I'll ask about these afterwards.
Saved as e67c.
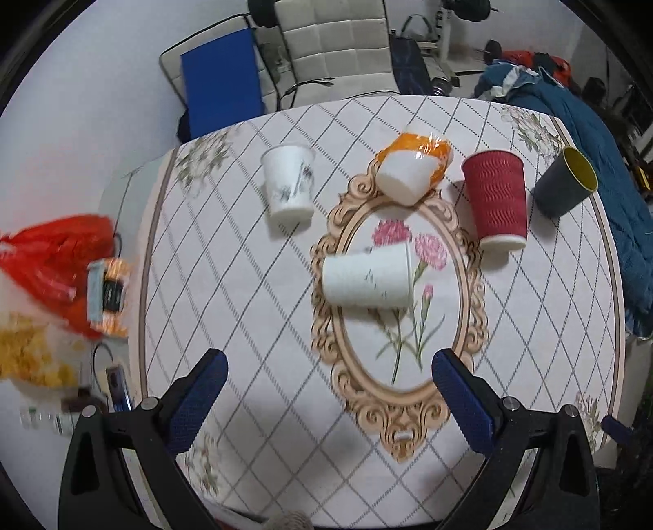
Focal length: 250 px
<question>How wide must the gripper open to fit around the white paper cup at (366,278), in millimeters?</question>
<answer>Just about 56 mm.</answer>
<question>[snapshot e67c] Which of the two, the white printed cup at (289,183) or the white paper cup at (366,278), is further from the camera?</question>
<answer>It's the white printed cup.</answer>
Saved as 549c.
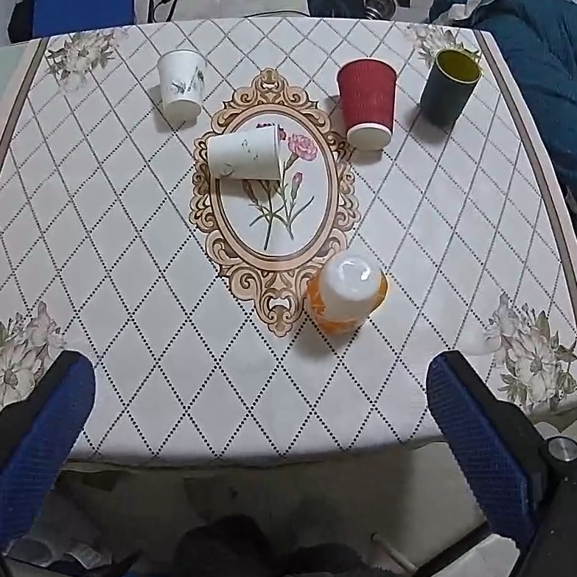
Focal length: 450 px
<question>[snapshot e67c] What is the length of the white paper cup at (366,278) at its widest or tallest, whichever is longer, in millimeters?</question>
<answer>It comes to about 88 mm.</answer>
